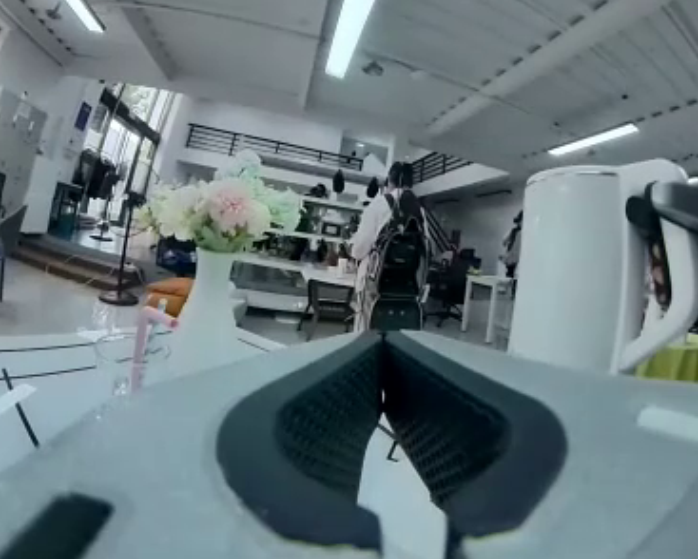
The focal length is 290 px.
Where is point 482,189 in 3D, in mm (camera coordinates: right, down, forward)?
(2504, -1609, 4820)

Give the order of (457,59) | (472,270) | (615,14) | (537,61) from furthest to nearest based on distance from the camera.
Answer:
(472,270), (457,59), (537,61), (615,14)

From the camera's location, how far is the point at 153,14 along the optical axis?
181.7cm

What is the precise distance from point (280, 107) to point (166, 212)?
3.899m

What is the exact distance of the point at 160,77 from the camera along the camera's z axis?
2878 millimetres

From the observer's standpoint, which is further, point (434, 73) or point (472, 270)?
point (472, 270)

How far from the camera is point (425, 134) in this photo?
374.8 centimetres

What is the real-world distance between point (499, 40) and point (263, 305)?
3.610 meters

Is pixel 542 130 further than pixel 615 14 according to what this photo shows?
Yes

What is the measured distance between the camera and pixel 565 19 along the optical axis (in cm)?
120.7

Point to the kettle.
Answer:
[592,265]

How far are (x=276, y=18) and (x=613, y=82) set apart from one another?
136.44 inches

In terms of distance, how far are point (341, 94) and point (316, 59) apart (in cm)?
81.9

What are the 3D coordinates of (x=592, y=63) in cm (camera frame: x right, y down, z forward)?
(226.8, -184.8, 156.8)

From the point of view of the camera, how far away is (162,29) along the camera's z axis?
207.2 cm

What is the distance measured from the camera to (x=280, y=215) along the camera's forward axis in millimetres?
426

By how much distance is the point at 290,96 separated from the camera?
3.380 meters

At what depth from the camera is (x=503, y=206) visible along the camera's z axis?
15.147 ft
